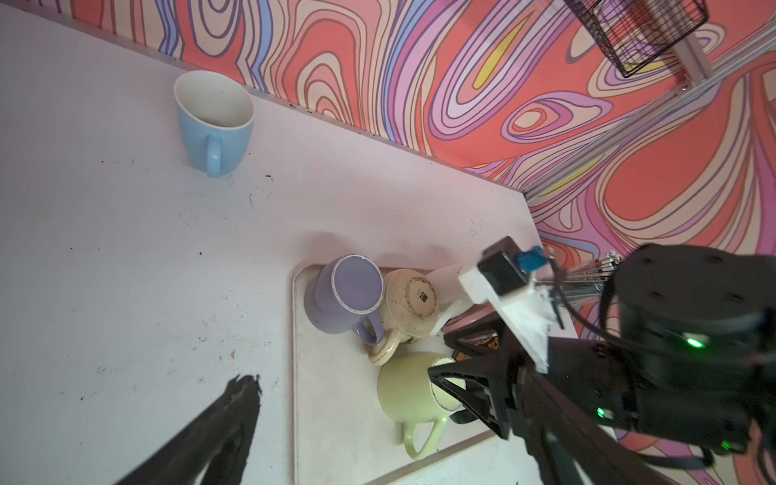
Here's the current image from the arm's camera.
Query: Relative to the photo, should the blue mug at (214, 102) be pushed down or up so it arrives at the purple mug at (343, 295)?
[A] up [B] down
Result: [B]
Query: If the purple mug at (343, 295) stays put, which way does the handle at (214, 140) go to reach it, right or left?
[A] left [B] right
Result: [B]
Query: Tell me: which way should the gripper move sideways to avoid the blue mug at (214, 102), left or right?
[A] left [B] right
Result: [B]
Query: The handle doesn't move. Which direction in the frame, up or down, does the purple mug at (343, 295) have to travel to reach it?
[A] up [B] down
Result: [A]
